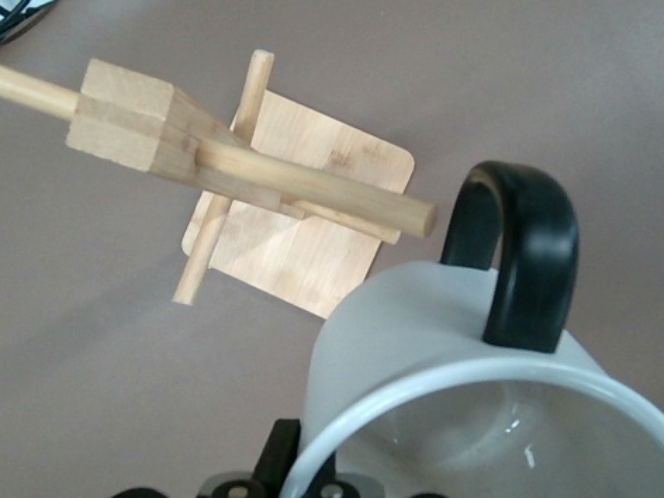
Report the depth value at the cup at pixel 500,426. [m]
0.201 m
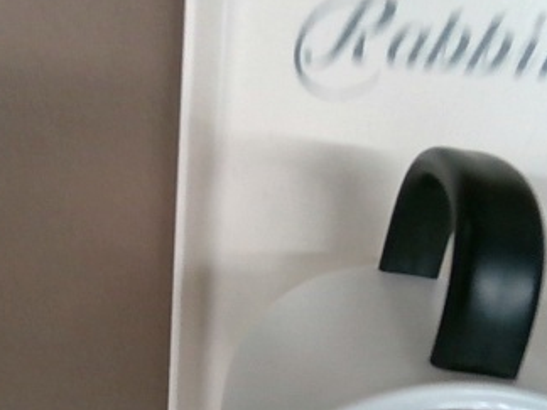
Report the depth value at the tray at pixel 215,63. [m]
0.185 m
